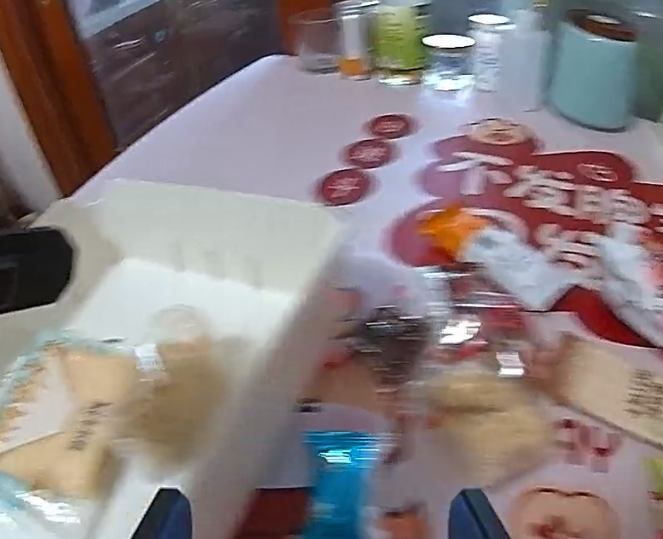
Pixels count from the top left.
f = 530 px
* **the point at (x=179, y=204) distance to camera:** 38 cm
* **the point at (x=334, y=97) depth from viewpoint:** 67 cm
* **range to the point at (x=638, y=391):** 30 cm
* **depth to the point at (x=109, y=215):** 42 cm
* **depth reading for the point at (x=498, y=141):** 56 cm
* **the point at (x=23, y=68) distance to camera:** 106 cm
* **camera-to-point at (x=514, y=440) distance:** 27 cm
